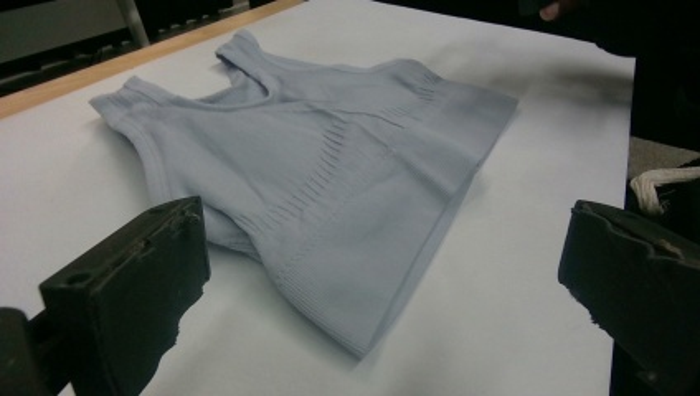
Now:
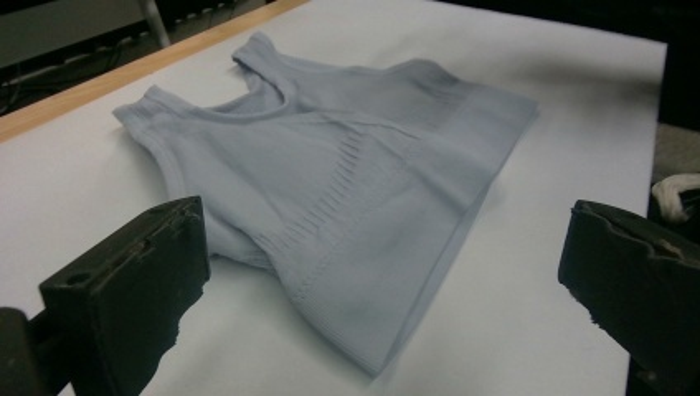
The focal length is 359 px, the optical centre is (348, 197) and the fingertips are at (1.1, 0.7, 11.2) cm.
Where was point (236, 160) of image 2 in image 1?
[218, 145]
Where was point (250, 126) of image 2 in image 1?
[233, 113]
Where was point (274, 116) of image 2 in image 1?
[258, 105]
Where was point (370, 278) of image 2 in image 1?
[355, 260]
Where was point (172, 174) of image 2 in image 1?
[151, 158]
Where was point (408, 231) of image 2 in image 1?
[393, 217]
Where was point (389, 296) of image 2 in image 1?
[375, 279]
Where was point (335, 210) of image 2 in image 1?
[320, 194]
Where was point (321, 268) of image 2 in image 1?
[304, 249]
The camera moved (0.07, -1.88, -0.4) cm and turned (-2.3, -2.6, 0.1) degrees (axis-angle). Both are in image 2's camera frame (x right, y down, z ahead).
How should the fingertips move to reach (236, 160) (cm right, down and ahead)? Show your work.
Match in image 1: (218, 145)
Lens distortion: small
Without the rotation = (218, 145) rotated by (2.3, 2.6, -0.1) degrees = (235, 131)
Parallax in y = 131 - 160 = -29 px
Pixels from centre = 131 - 197 = -66 px
Depth = (focal length * move down - pixels from centre * move ahead) / parallax = (359 * (-1.88) - (-66) * (-0.4)) / (-29) = (-674.92 - 26.4) / (-29) = -701.32 / (-29) = 24.2 cm
Right of the camera = (x - centre x) * depth / focal length = (236 - 348) * 24.2 / 359 = -7.5 cm
Down from the camera = (y - centre y) * depth / focal length = (160 - 197) * 24.2 / 359 = -2.5 cm
Offset = (right, down, depth) - fingertips = (-7.5, -2.5, 24.2) - (1.1, 0.7, 11.2) = (-8.6, -3.2, 13.0) cm
Between the fingers? no
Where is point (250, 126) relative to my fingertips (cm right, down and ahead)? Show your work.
Match in image 1: (233, 113)
Lens distortion: small
Without the rotation = (233, 113) rotated by (2.3, 2.6, -0.1) degrees = (249, 99)
Parallax in y = 99 - 126 = -27 px
Pixels from centre = 99 - 197 = -98 px
Depth = (focal length * move down - pixels from centre * move ahead) / parallax = (359 * (-1.88) - (-98) * (-0.4)) / (-27) = (-674.92 - 39.2) / (-27) = -714.12 / (-27) = 26.4 cm
Right of the camera = (x - centre x) * depth / focal length = (250 - 348) * 26.4 / 359 = -7.2 cm
Down from the camera = (y - centre y) * depth / focal length = (126 - 197) * 26.4 / 359 = -5.2 cm
Offset = (right, down, depth) - fingertips = (-7.2, -5.2, 26.4) - (1.1, 0.7, 11.2) = (-8.3, -5.9, 15.2) cm
Between the fingers? no
